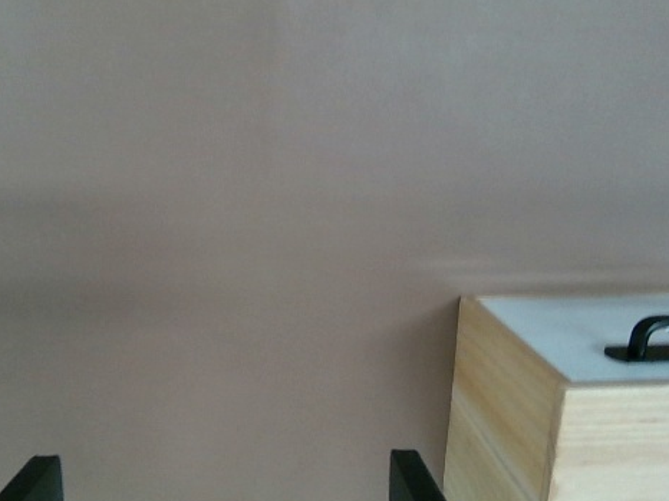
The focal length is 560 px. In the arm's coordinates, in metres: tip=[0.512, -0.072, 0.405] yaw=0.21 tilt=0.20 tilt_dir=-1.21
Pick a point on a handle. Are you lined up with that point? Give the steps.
Handle: pixel (651, 325)
Spot straight below the gripper: (240, 199)
Gap right in the image ~ 0.342 m
Gap up in the image ~ -0.089 m
Image right, in the arm's axes = (cos(yaw), sin(yaw)) = (cos(0.21), sin(0.21)) = (0.978, 0.208)
Image up, in the arm's axes = (-sin(yaw), cos(yaw)) = (-0.208, 0.978)
Move = gap right * image right + gap up * image up = 0.342 * (0.978, 0.208) + (-0.089) * (-0.208, 0.978) = (0.353, -0.016) m
Goal = tip + move = (0.512, -0.072) + (0.353, -0.016) = (0.865, -0.088) m
Length of the move = sqrt(0.353**2 + (-0.016)**2) = 0.353 m
Lined up (within 0.02 m)? 0.353 >= 0.02, so no
